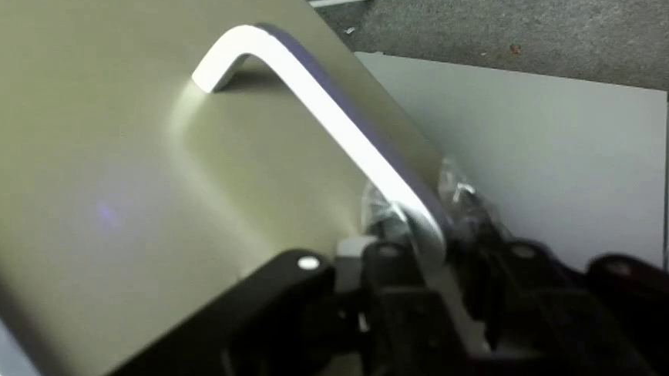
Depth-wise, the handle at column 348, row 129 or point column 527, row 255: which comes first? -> Point column 527, row 255
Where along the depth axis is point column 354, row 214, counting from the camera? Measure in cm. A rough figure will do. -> Approximately 18 centimetres
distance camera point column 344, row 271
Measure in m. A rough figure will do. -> Approximately 0.13 metres
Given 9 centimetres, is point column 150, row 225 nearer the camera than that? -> Nope
